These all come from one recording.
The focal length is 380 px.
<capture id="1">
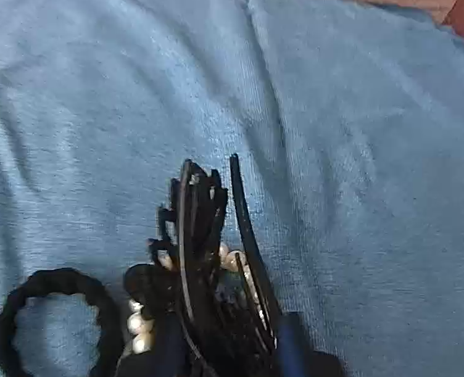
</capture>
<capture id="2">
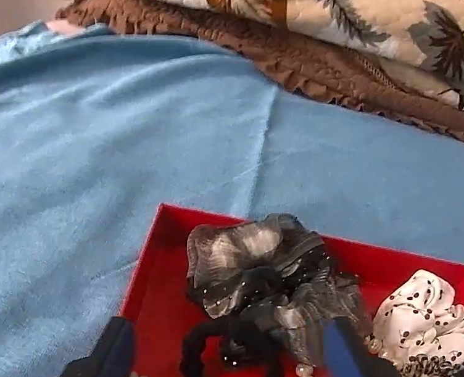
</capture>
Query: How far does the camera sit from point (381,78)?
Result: About 51.6 centimeters
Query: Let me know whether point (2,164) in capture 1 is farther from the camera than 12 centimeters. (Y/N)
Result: Y
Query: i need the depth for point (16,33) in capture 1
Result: About 21.5 centimeters
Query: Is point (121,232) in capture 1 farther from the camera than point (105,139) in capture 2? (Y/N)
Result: N
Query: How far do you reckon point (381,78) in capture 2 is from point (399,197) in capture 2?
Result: About 23.9 centimeters
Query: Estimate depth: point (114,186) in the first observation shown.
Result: About 17.5 centimeters
